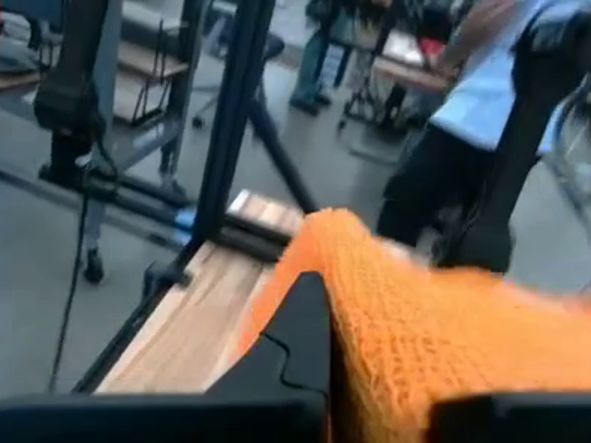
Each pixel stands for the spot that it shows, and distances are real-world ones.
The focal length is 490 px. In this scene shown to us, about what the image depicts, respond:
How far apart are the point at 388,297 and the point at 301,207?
585 mm

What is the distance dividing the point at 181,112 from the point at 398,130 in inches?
78.33

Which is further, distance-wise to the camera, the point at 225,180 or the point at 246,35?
the point at 225,180

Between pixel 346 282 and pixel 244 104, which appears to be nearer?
pixel 346 282

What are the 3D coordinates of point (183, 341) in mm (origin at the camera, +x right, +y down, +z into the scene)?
(-129, 138, 552)

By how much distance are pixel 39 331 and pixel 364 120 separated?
269.8 cm

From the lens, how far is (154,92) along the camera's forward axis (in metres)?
1.708

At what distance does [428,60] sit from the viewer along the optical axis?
2137mm

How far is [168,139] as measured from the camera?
5.989ft

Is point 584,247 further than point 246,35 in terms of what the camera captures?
Yes

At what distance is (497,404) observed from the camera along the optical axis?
38 millimetres

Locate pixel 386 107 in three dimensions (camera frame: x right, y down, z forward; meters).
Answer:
(0.624, -0.787, 3.360)

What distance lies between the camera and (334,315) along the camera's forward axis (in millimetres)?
84

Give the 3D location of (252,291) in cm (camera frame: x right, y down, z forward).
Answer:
(-6.0, 9.5, 66.1)

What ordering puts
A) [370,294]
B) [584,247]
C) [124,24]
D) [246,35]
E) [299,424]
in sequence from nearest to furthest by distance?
[299,424] → [370,294] → [246,35] → [124,24] → [584,247]

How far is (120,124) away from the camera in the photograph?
5.550 feet

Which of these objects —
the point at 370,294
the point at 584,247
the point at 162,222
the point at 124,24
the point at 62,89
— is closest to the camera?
the point at 370,294

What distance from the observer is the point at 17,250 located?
62.49 inches

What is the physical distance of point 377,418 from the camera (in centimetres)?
6.6

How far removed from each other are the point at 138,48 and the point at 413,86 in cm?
109.6

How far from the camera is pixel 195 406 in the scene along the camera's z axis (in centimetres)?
3.5

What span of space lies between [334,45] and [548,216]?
6.613 feet

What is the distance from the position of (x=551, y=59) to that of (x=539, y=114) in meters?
0.064
